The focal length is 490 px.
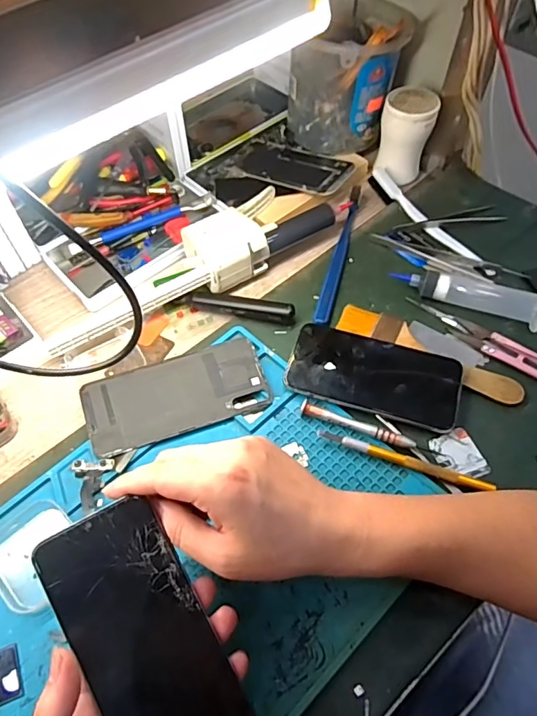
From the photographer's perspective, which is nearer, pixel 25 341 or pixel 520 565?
pixel 520 565

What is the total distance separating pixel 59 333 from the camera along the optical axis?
465 millimetres

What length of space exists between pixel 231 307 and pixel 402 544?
10.34 inches

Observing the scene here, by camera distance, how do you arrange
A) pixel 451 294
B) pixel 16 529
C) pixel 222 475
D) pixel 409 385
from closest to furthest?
pixel 222 475 < pixel 16 529 < pixel 409 385 < pixel 451 294

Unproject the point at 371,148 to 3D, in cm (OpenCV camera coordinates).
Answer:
(11.7, -23.8, 59.0)

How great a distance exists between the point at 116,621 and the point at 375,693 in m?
0.169

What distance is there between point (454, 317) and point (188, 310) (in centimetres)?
25.1

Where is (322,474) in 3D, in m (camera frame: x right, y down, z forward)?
(0.042, 0.092, 0.381)

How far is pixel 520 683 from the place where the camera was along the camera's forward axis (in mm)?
505

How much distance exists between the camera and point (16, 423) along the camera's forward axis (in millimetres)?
410

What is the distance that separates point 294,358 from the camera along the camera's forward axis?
1.406 ft

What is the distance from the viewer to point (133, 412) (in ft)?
1.318

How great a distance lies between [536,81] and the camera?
1048 millimetres

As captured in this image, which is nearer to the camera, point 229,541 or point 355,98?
point 229,541

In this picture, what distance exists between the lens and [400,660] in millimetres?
310

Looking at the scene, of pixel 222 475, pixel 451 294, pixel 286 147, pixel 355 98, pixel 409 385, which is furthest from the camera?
pixel 286 147

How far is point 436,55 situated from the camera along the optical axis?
54.5 cm

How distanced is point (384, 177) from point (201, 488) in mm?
426

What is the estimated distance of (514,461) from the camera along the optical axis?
1.279 feet

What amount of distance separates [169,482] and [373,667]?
0.183m

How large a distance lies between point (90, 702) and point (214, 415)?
0.702 feet

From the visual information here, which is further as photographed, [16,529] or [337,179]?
[337,179]

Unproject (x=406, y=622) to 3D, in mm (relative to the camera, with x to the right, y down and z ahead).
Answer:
(92, 177, 321)
